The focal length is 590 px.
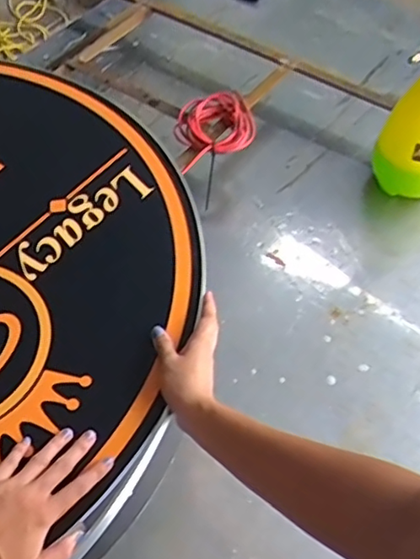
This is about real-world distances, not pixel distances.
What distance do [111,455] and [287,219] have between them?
557 mm

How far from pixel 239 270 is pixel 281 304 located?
84mm

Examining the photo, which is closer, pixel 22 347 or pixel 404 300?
pixel 22 347

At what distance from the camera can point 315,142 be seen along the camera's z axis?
118.0 cm

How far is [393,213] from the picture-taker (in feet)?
3.445

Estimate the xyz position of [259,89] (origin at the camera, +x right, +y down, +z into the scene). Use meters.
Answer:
(0.104, -0.407, 1.356)

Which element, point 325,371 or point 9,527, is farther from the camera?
point 325,371

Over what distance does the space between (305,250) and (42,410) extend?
1.748ft

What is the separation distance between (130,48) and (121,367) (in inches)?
37.69

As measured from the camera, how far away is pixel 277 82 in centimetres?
128.2

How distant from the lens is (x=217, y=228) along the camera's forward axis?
0.976m

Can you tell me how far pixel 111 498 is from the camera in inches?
21.92

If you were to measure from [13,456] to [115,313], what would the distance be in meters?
0.218

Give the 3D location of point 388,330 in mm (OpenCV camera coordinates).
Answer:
(257, 76, 868)

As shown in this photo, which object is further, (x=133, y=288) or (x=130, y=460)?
(x=133, y=288)

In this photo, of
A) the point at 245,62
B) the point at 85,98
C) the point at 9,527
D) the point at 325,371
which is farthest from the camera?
the point at 245,62

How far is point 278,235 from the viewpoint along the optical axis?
3.264 feet

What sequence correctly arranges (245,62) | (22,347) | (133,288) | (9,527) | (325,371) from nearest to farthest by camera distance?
1. (9,527)
2. (22,347)
3. (133,288)
4. (325,371)
5. (245,62)

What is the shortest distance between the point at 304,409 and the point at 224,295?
210 millimetres

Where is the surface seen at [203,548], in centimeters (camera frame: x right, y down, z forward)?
(-0.7, 32.0, 67.1)

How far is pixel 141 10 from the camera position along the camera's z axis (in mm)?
1279

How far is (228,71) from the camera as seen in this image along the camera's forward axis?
1372 millimetres

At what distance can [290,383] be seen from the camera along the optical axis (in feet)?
2.673
